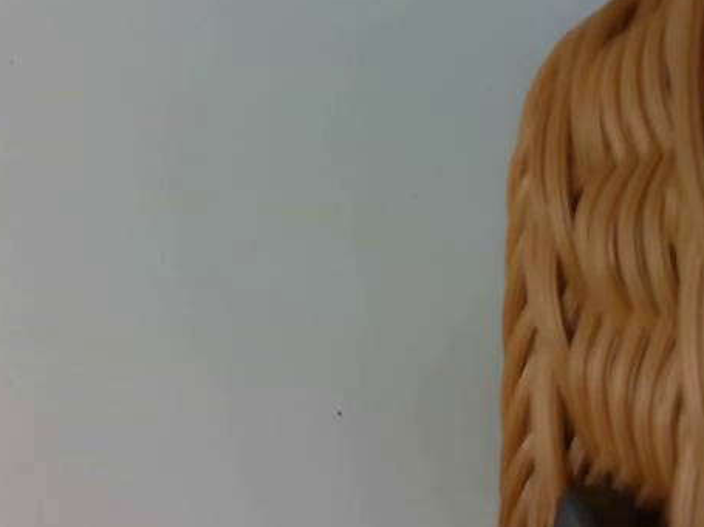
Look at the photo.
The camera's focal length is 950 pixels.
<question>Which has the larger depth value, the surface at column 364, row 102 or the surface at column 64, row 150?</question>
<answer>the surface at column 364, row 102</answer>
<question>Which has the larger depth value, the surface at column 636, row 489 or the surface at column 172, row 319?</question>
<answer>the surface at column 172, row 319</answer>
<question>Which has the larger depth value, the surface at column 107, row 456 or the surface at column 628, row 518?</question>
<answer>the surface at column 107, row 456</answer>
